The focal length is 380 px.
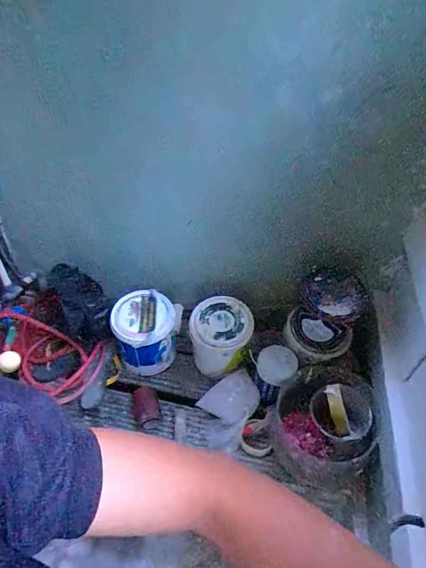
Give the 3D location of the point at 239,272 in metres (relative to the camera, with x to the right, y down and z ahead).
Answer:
(0.074, -0.034, 1.089)

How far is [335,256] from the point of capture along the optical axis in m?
0.942

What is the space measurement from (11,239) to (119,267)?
33.0cm

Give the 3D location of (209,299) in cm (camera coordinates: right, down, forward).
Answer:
(-1.1, 4.6, 117.9)

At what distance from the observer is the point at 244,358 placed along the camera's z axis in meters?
1.145

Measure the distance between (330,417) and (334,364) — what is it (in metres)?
0.135

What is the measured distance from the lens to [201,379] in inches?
46.62

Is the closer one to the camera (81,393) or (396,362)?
(396,362)

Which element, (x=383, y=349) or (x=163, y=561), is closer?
(x=383, y=349)

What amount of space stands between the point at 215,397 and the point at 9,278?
2.494ft

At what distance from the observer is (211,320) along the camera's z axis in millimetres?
1134

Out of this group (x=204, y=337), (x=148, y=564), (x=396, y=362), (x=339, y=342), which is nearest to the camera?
(x=396, y=362)

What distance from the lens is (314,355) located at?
3.455ft

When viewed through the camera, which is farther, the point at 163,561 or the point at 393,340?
the point at 163,561

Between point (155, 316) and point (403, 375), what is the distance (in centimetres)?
64.2

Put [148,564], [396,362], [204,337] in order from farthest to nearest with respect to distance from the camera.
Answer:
[148,564]
[204,337]
[396,362]

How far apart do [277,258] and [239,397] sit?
0.432 metres

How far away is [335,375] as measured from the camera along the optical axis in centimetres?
100.1

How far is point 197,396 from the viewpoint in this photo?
1.185 meters

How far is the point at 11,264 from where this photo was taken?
120.4 cm

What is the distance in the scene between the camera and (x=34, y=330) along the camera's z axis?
118.9 centimetres

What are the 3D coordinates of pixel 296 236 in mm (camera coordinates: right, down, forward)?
(206, -119, 950)

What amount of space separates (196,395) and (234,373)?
141 mm
